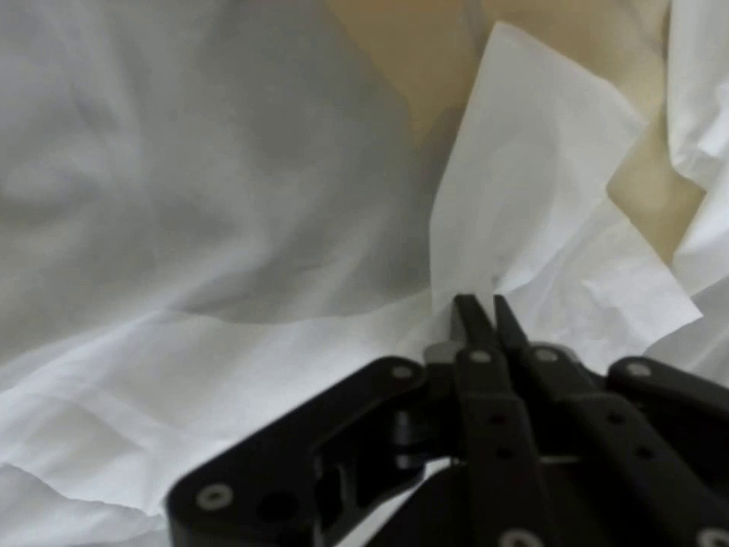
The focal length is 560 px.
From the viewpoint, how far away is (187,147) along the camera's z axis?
148mm

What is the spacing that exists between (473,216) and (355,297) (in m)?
0.046

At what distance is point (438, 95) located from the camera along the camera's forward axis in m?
0.167

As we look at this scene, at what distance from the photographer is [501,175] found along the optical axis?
0.172 meters

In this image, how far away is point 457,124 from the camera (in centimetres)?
17.4

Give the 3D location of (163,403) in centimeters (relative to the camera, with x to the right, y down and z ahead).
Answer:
(-6.3, 4.1, 17.7)

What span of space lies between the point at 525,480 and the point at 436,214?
0.106 meters

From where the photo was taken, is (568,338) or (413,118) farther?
(568,338)

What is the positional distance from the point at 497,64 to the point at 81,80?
112mm

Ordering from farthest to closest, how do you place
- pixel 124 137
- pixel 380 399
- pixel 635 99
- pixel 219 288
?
pixel 635 99
pixel 219 288
pixel 124 137
pixel 380 399

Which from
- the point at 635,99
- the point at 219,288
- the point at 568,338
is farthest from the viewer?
the point at 568,338

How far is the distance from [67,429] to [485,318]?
130 millimetres

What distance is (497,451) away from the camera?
8.8 centimetres

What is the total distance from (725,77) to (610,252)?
68mm

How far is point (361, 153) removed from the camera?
16.6 centimetres

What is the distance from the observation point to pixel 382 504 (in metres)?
0.116

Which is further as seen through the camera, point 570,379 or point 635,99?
point 635,99

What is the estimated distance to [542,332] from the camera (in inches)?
8.40

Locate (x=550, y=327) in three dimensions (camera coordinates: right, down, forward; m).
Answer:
(0.072, 0.021, 0.213)

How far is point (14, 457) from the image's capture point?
0.170 meters

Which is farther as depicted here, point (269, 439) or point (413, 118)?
point (413, 118)

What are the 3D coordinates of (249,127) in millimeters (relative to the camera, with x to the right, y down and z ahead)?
(-31, -39, 151)

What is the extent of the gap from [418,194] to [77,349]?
11.1 centimetres
